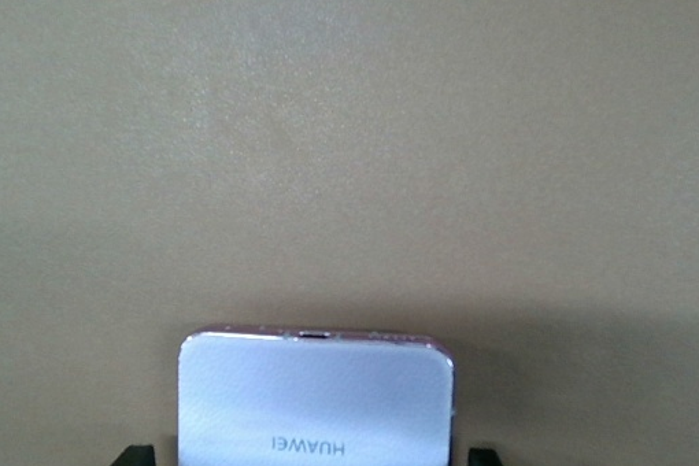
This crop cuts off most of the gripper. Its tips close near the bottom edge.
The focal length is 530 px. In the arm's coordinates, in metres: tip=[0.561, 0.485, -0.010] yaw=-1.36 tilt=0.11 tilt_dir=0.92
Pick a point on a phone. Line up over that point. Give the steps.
Phone: at (311, 463)
Going straight down, the gripper lands at: (316, 461)
Offset right in the picture ≈ 0.002 m
Offset up in the picture ≈ 0.008 m
Picture right, in the arm's axes = (cos(yaw), sin(yaw)) = (cos(-1.36), sin(-1.36)) = (0.209, -0.978)
Picture up, in the arm's axes = (-sin(yaw), cos(yaw)) = (0.978, 0.209)
Move = offset right · picture right + offset up · picture up = 0.002 · (0.209, -0.978) + 0.008 · (0.978, 0.209) = (0.008, 0.000) m
New position = tip + move = (0.561, 0.485) + (0.008, 0.000) = (0.569, 0.485) m
Distance to move = √(0.008² + 0.000²) = 0.008 m
Lined up before moving (within 0.02 m)? 0.008 < 0.02, so yes
